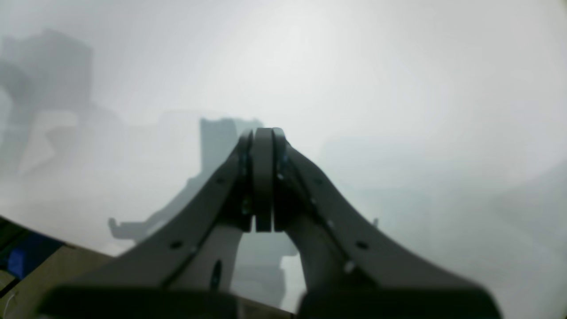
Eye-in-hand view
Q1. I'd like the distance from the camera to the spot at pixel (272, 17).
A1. The depth is 0.120m.

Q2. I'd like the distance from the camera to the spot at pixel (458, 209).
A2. The depth is 0.164m.

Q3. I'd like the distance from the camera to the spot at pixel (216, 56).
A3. The depth is 0.125m.

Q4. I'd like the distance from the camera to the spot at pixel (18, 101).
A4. The depth is 0.128m.

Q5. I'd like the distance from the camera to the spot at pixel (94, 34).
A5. The depth is 0.119m.

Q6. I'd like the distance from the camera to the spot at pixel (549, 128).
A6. The depth is 0.147m.

